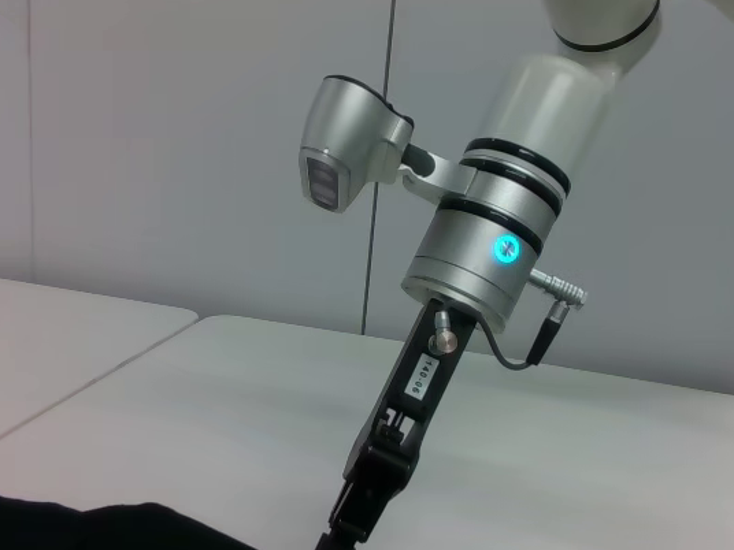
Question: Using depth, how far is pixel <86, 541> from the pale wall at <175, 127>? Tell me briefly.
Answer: The segment joining pixel <86, 541> and the pale wall at <175, 127> has a length of 49.7 cm.

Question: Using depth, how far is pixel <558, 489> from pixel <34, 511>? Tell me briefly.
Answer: The segment joining pixel <558, 489> and pixel <34, 511> has a length of 32.2 cm.

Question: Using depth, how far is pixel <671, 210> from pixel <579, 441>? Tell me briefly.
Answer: The segment joining pixel <671, 210> and pixel <579, 441> has a length of 24.6 cm.

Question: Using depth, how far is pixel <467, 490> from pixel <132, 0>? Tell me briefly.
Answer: The segment joining pixel <467, 490> and pixel <132, 0> has a length of 56.5 cm.

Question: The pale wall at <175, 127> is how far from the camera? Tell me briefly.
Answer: Along the camera's viewing axis, the pale wall at <175, 127> is 83.3 cm out.

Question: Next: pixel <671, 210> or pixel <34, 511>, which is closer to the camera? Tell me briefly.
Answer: Comparing pixel <671, 210> and pixel <34, 511>, the smaller distance from the camera belongs to pixel <34, 511>.

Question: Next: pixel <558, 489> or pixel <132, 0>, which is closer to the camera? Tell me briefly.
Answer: Comparing pixel <558, 489> and pixel <132, 0>, the smaller distance from the camera belongs to pixel <558, 489>.

